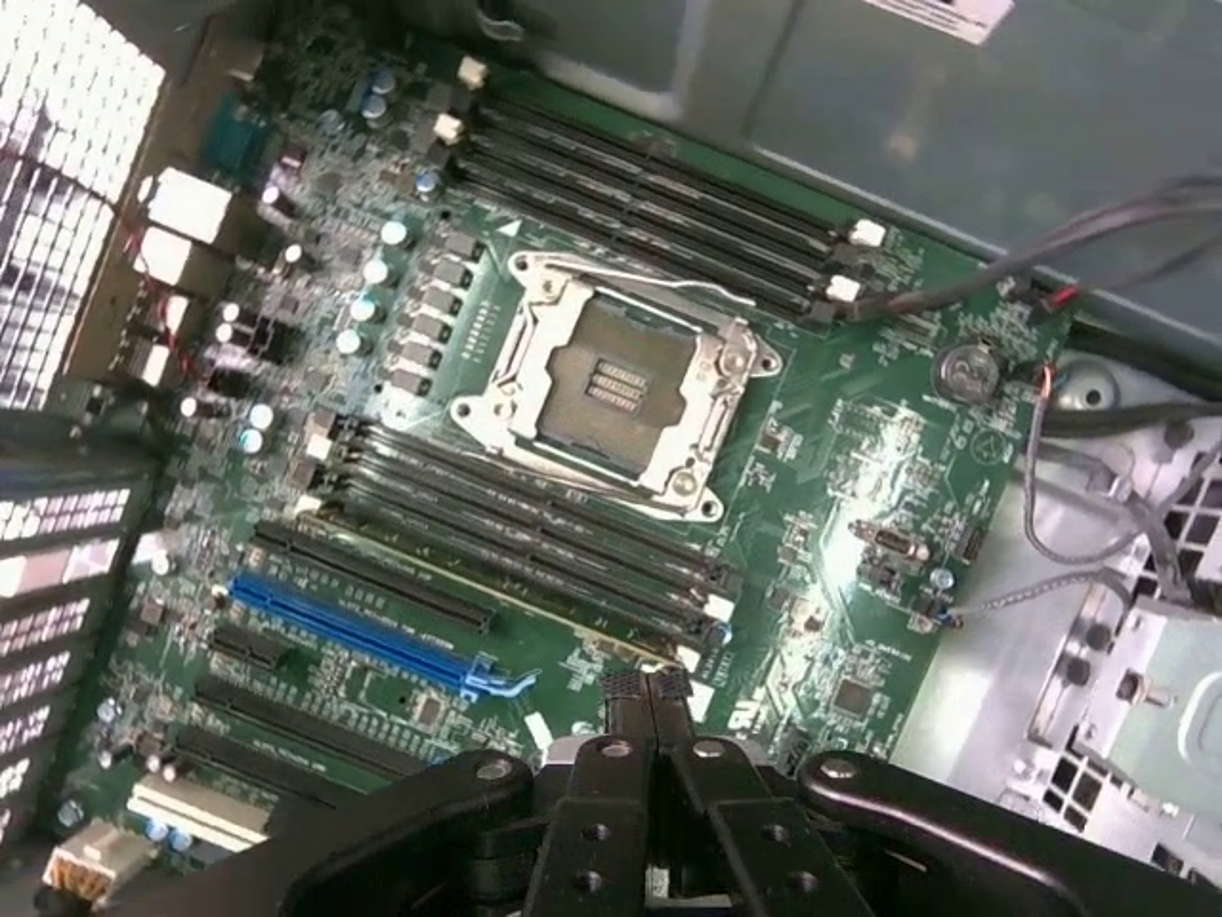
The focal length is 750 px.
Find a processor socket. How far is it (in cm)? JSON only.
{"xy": [617, 383], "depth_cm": 26.7}
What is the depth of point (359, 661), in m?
0.274
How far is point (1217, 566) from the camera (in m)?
0.246
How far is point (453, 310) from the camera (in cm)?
26.5
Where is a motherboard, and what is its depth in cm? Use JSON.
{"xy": [541, 419], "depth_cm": 26.7}
